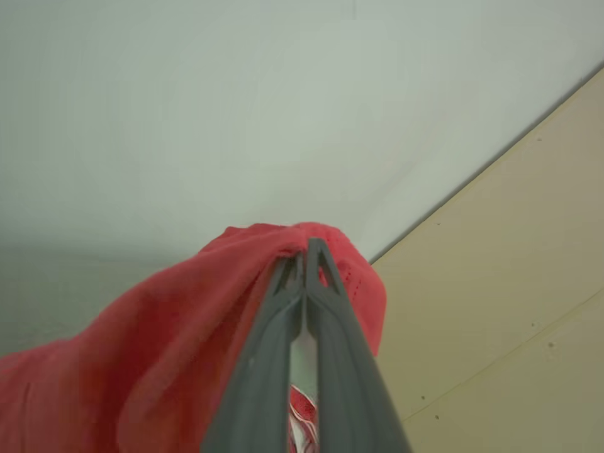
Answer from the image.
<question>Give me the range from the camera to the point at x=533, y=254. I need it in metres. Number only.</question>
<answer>0.700</answer>
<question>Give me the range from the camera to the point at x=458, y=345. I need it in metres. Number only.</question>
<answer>0.740</answer>
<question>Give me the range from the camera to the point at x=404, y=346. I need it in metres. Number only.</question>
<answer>0.819</answer>
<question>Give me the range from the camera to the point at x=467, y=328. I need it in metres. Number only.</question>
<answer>0.740</answer>
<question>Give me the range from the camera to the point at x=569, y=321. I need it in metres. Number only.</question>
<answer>0.629</answer>
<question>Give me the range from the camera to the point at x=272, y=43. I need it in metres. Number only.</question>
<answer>0.464</answer>
